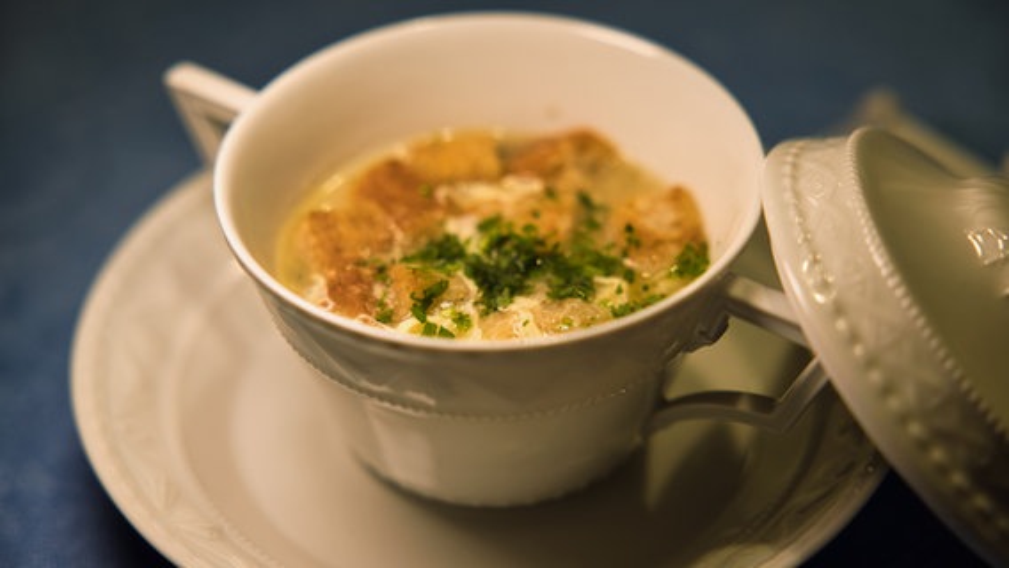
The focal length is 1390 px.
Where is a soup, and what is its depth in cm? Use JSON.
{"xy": [491, 235], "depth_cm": 29.0}
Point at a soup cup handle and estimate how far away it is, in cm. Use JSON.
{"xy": [752, 403], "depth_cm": 26.3}
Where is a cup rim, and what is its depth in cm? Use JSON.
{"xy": [437, 341], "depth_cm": 23.0}
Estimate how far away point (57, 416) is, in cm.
31.4
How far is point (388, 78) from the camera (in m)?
0.316
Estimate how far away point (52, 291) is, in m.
0.351
